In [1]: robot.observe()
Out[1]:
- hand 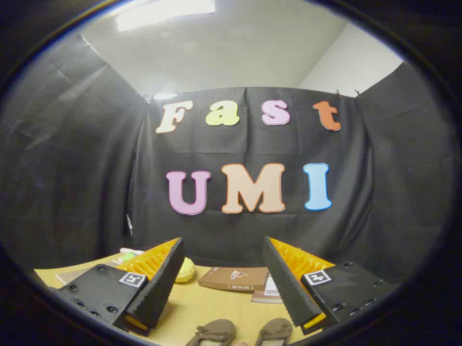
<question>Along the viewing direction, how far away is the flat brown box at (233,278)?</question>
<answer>494 mm</answer>
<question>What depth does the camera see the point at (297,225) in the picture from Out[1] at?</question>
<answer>826 mm</answer>
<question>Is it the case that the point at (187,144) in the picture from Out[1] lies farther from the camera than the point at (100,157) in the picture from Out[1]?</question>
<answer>yes</answer>
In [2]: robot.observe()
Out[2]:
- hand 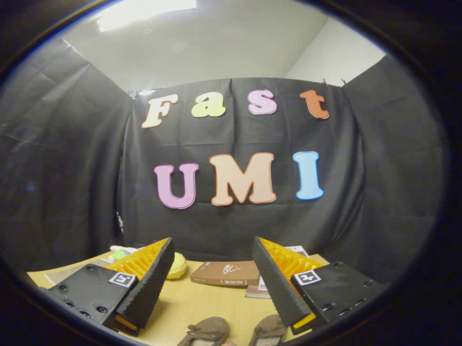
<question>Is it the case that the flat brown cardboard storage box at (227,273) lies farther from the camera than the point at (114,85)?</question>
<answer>no</answer>
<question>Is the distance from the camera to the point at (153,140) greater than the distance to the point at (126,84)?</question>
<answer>no</answer>
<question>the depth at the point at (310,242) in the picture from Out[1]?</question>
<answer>767 mm</answer>
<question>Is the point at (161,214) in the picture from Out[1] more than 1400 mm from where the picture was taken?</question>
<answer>no</answer>
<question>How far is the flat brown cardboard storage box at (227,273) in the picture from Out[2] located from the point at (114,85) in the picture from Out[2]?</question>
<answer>1598 mm</answer>
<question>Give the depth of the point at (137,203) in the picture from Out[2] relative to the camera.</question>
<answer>950 mm</answer>
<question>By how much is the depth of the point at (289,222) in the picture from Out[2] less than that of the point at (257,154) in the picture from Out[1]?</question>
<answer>141 mm</answer>
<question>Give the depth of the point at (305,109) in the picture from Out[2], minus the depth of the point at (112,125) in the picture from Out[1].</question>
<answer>147 mm</answer>
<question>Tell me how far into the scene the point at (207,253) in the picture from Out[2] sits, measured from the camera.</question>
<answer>858 mm</answer>
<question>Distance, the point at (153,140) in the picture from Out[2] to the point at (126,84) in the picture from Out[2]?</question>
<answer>1159 mm</answer>
